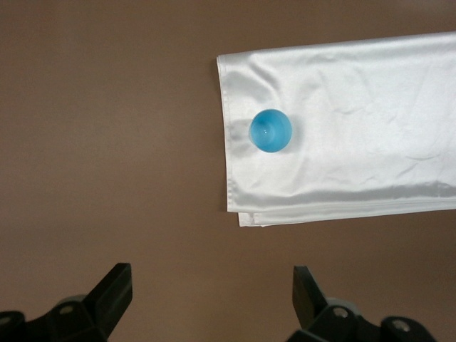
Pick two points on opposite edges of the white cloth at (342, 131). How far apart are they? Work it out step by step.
Actual span: about 34.9 cm
Edges: (334, 44), (350, 217)
Span in the image = sqrt((350 - 334)^2 + (217 - 44)^2) = 174 px
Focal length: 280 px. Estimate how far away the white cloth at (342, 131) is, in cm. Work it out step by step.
Depth = focal length * actual span / span in the image = 280 * 34.9 / 174 = 56.2 cm
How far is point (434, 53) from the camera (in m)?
0.54
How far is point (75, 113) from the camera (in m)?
0.57
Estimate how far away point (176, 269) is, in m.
0.60
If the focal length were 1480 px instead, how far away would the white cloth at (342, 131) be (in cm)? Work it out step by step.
Depth = focal length * actual span / span in the image = 1480 * 34.9 / 174 = 296.9 cm
